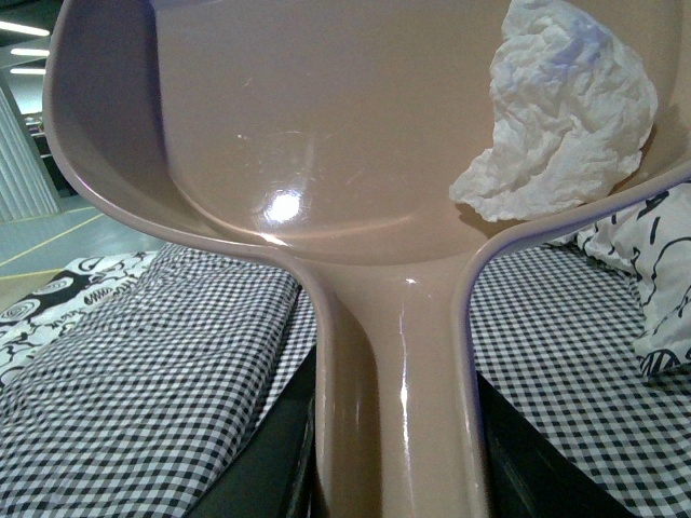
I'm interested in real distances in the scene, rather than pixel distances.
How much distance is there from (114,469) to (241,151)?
0.57 metres

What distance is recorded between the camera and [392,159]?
0.536ft

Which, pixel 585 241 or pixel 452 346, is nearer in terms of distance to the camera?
pixel 452 346

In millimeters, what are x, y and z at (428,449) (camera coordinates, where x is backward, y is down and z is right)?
(-77, 33, 15)

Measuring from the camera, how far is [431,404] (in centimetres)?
8.1

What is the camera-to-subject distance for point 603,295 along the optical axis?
85.3 centimetres

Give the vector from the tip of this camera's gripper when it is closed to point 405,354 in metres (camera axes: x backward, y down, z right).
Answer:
(0.014, -0.003, 0.003)

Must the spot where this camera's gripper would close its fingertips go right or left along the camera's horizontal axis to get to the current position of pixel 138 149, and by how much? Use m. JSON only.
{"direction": "left", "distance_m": 0.094}

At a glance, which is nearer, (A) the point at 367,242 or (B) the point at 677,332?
(A) the point at 367,242

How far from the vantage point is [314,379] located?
0.266ft

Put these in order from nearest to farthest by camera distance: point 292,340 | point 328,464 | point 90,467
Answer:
1. point 328,464
2. point 90,467
3. point 292,340

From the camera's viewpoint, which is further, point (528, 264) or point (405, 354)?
point (528, 264)

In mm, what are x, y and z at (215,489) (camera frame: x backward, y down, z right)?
(-61, 32, -19)

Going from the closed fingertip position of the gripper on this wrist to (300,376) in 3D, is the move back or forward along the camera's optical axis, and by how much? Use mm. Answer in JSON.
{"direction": "back", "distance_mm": 20}

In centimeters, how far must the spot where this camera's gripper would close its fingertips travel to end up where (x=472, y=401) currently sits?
2.8

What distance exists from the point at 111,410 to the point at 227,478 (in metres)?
0.74

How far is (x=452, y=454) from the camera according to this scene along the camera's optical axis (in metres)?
0.07

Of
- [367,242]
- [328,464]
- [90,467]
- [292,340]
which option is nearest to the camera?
[328,464]

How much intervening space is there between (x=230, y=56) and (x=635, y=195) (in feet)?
0.57

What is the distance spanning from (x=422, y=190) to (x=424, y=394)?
92 millimetres

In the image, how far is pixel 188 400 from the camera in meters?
0.68

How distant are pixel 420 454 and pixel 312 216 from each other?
0.10 meters

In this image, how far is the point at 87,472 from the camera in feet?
1.87

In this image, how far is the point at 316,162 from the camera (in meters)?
0.17

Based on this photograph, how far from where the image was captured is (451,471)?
7.4 cm

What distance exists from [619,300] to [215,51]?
880 mm

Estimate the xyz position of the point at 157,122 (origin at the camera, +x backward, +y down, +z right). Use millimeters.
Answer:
(-189, -63, -83)
